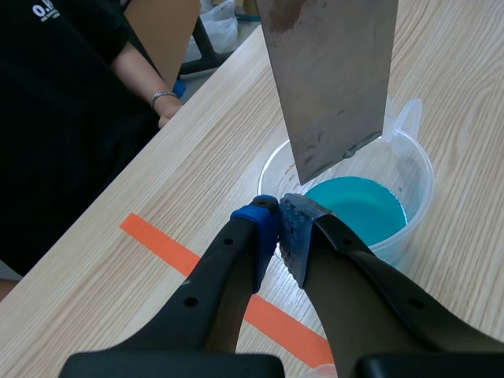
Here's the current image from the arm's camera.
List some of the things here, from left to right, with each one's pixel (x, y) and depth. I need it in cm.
1. brown cardboard box: [164, 28]; 110.5 cm
2. white plastic bag: [220, 24]; 207.8 cm
3. orange tape strip: [302, 342]; 21.0 cm
4. clear plastic measuring cup: [395, 160]; 19.2 cm

